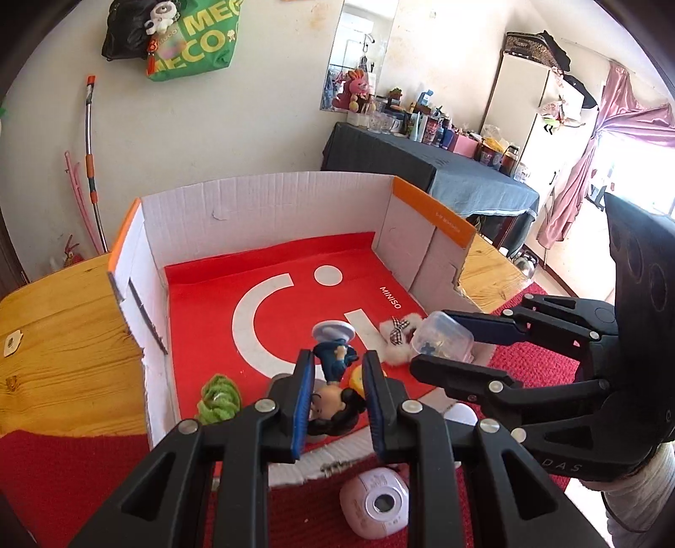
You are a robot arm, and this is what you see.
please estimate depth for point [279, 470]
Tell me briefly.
Point [279, 470] appears at a camera distance of 4.5 in.
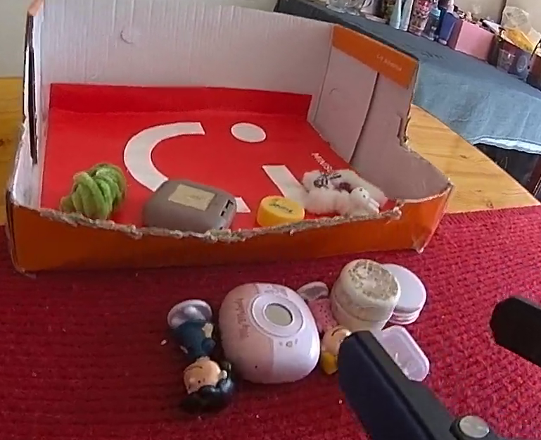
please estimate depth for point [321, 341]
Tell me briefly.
Point [321, 341] appears at a camera distance of 7.3 in.
